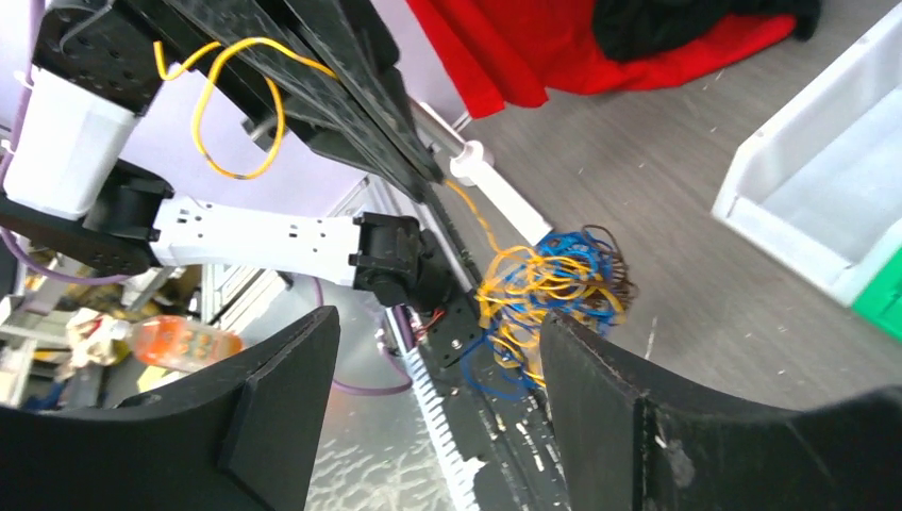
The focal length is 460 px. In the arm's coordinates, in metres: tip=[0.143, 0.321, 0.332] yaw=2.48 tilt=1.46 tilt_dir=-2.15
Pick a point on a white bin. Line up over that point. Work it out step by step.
White bin: at (809, 197)
Where the gripper would land: (672, 454)
Offset right in the image ~ 0.157 m
Offset up in the image ~ 0.181 m
Image right, in the arm's axes = (cos(yaw), sin(yaw)) = (cos(2.48), sin(2.48)) = (-0.789, 0.614)
Image up, in the arm's axes = (-sin(yaw), cos(yaw)) = (-0.614, -0.789)
Move = offset right * image right + offset up * image up = 0.157 * (-0.789, 0.614) + 0.181 * (-0.614, -0.789) = (-0.235, -0.046) m
Goal = tip + move = (0.143, 0.321) + (-0.235, -0.046) = (-0.092, 0.275) m
Length of the move = sqrt((-0.235)**2 + (-0.046)**2) = 0.239 m
Lined up before the move (within 0.02 m)? 0.239 >= 0.02, so no
